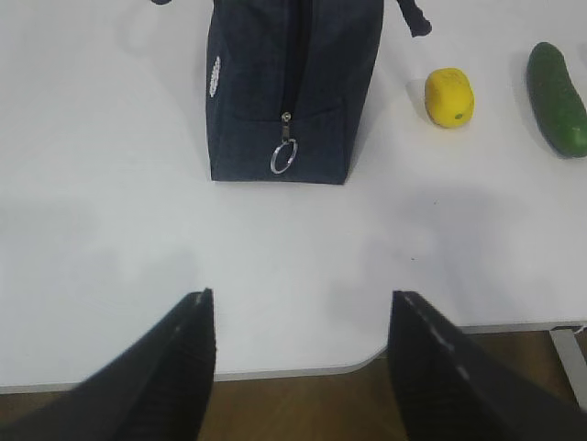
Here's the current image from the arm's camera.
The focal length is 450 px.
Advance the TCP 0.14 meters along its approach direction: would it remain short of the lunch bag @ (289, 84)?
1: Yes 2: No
1: Yes
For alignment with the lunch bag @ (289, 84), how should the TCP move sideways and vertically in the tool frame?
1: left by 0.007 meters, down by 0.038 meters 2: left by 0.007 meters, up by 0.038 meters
2: left by 0.007 meters, up by 0.038 meters
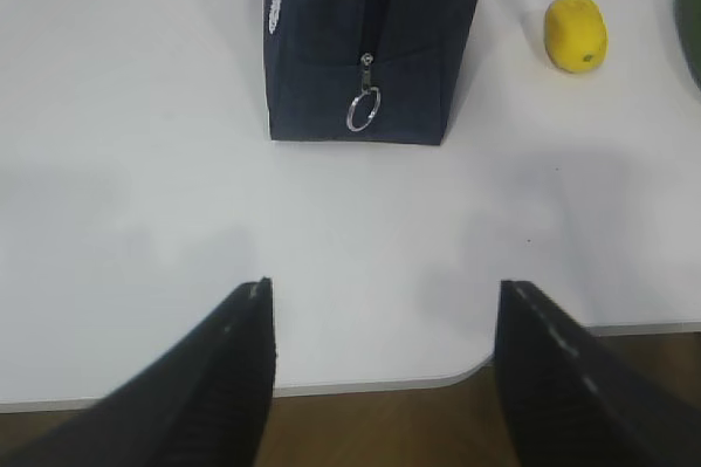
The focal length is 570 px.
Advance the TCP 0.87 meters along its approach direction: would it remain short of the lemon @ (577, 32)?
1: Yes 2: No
2: No
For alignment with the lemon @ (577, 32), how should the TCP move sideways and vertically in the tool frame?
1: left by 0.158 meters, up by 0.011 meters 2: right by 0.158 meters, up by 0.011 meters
2: right by 0.158 meters, up by 0.011 meters
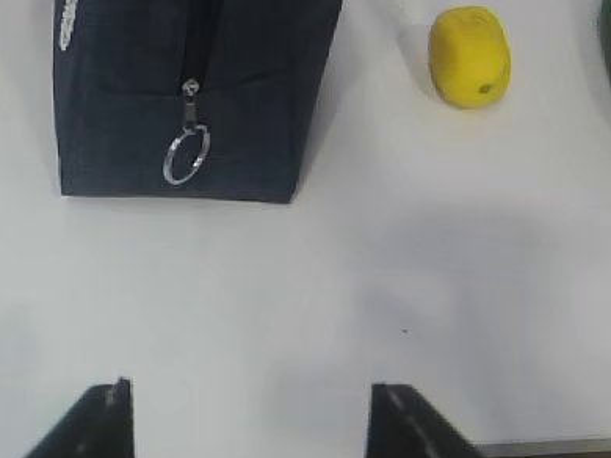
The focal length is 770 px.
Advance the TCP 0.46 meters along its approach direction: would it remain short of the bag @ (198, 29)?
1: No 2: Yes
1: No
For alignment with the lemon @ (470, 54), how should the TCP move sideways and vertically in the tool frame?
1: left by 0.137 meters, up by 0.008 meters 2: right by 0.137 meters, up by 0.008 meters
2: right by 0.137 meters, up by 0.008 meters
